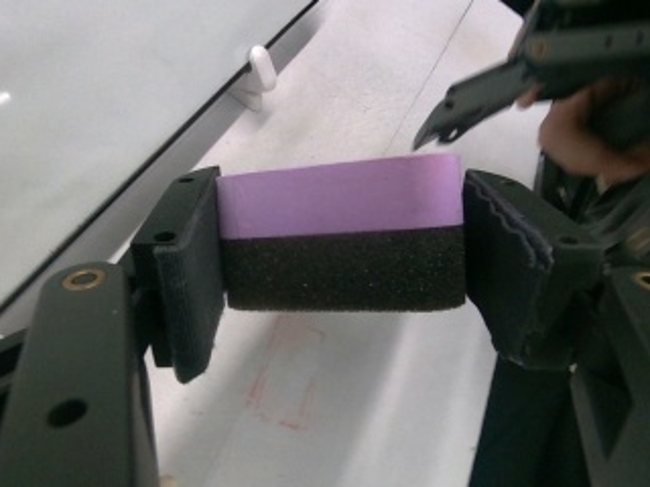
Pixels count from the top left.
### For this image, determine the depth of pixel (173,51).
Around 178 mm.

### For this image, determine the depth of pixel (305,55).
Around 284 mm.

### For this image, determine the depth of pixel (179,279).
Around 79 mm.

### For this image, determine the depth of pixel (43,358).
Around 60 mm.

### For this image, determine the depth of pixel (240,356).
Around 185 mm.

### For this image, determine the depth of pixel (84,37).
Around 144 mm.

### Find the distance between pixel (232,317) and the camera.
Around 191 mm.

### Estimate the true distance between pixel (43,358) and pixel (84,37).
Around 126 mm.

